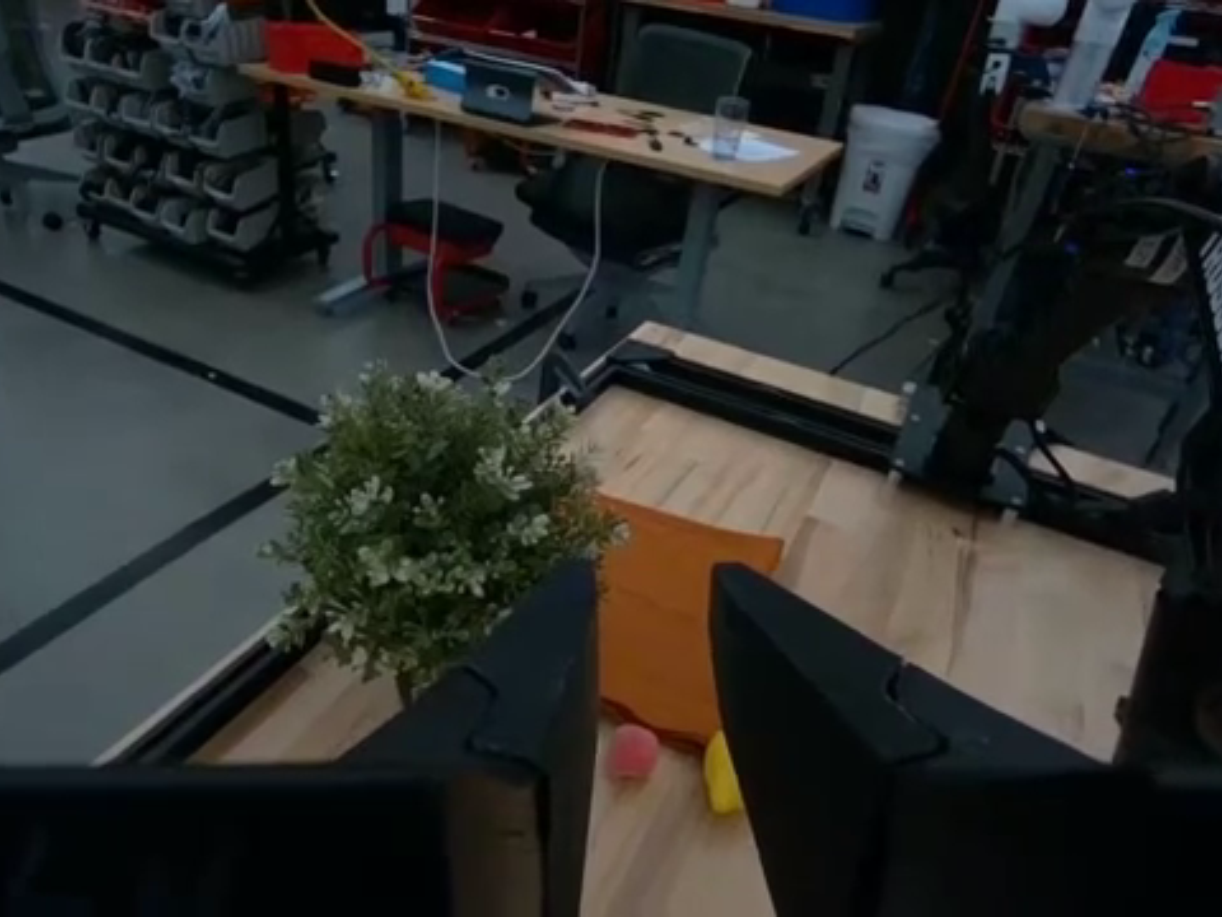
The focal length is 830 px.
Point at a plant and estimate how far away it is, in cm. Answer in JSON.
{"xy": [441, 500], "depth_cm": 40.9}
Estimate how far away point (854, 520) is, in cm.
74.7
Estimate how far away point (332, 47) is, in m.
2.731
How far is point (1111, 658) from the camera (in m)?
0.629
